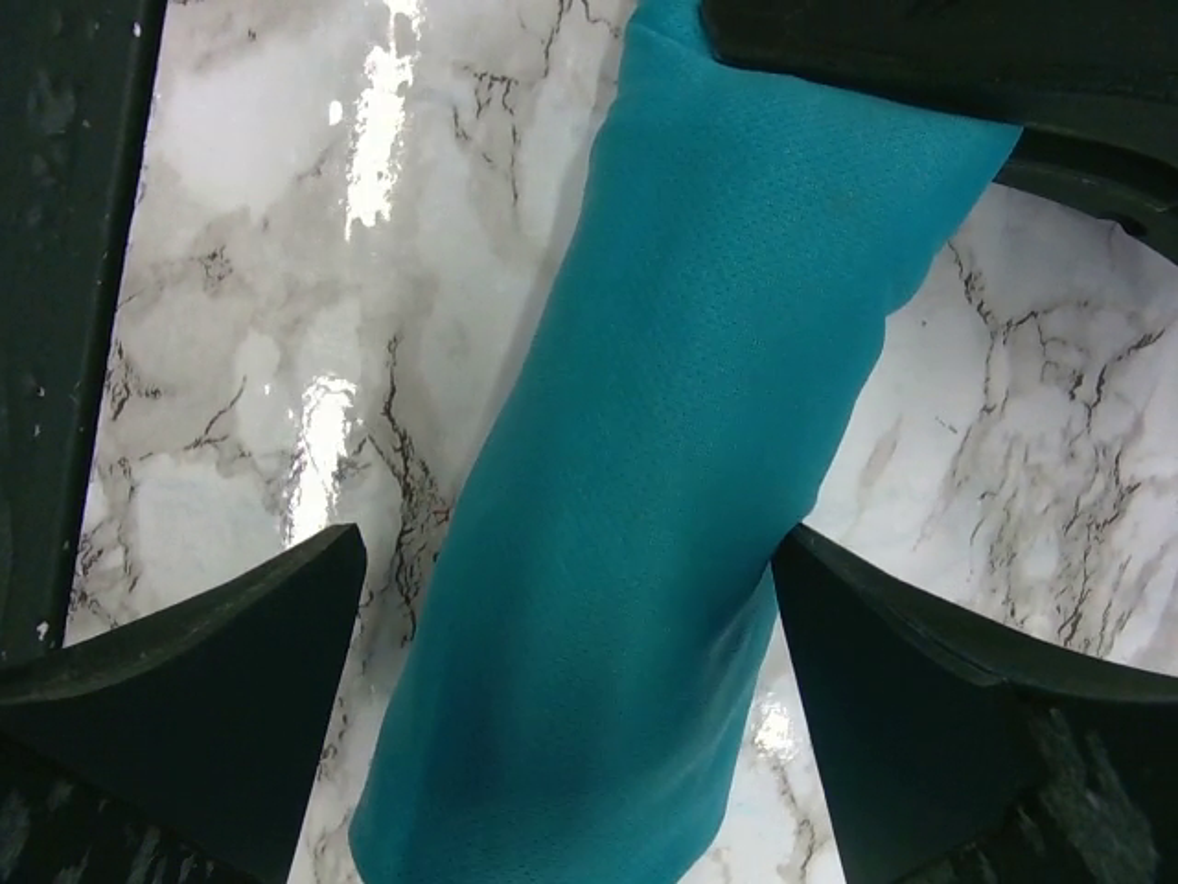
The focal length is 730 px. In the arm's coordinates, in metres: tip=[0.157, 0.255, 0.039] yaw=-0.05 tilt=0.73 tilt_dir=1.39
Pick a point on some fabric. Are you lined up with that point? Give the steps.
Fabric: at (766, 212)
Where the gripper would land if lowered vertically: (564, 541)
Error right in the image ≈ 0.033 m
Error up in the image ≈ 0.061 m
Image right, in the arm's axes = (cos(yaw), sin(yaw)) = (cos(-0.05), sin(-0.05)) = (0.999, -0.050)
Image up, in the arm's axes = (-sin(yaw), cos(yaw)) = (0.050, 0.999)
Move = error right × image right + error up × image up = 0.033 × (0.999, -0.050) + 0.061 × (0.050, 0.999) = (0.036, 0.059) m
New position = tip + move = (0.157, 0.255) + (0.036, 0.059) = (0.193, 0.314) m
Distance to move = √(0.036² + 0.059²) = 0.069 m
Lined up (within 0.02 m)? 0.069 ≥ 0.02, so no
